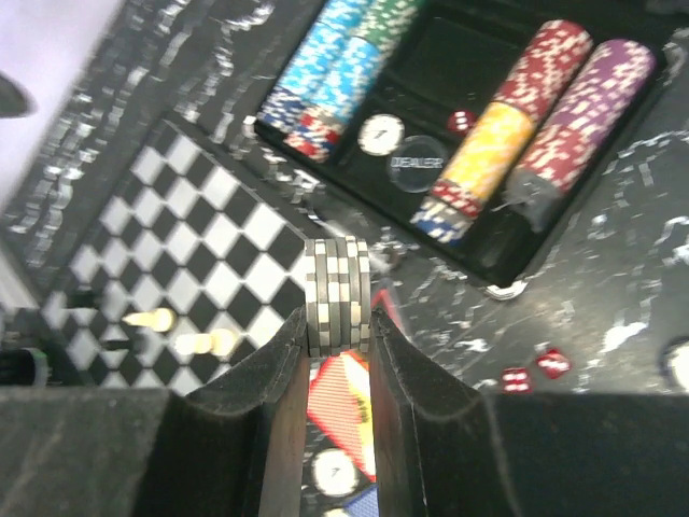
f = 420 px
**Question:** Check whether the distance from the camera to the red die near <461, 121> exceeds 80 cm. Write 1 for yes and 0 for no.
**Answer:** 0

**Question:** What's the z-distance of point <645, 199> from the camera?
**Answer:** 30.3 cm.

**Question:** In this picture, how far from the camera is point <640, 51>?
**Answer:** 27.7 cm.

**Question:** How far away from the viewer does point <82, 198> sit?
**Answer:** 55.5 cm.

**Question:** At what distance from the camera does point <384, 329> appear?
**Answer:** 12.0 cm.

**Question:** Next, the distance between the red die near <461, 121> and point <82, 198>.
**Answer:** 49.3 cm.

